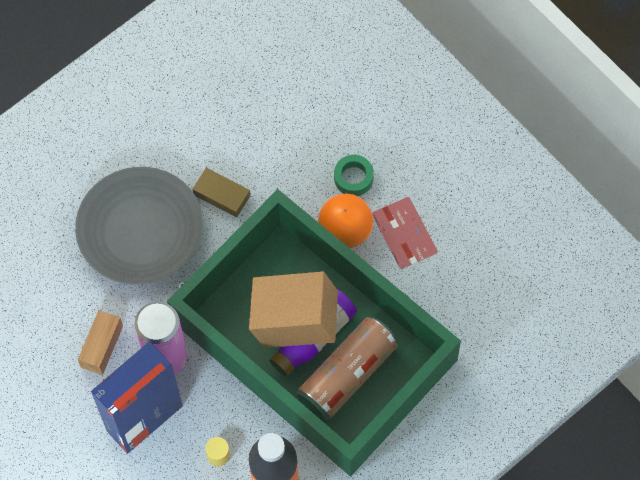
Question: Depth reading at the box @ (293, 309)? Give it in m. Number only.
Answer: 2.4

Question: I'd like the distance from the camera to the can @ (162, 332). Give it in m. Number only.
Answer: 2.3

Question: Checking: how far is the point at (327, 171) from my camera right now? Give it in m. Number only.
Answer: 2.6

